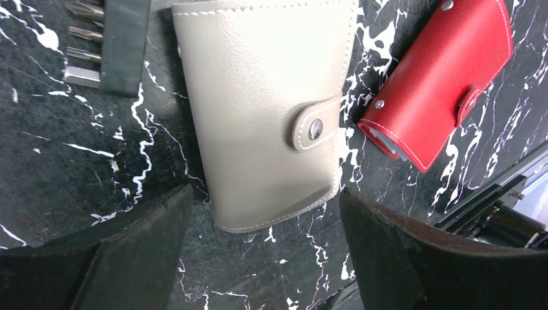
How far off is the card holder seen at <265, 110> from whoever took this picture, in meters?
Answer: 0.113 m.
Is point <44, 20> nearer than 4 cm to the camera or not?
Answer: Nope.
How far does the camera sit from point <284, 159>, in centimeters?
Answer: 12.8 cm.
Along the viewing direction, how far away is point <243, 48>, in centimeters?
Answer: 9.9 cm.
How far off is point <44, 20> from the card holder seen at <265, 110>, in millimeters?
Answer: 82 mm.
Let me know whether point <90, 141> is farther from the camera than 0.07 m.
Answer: Yep.
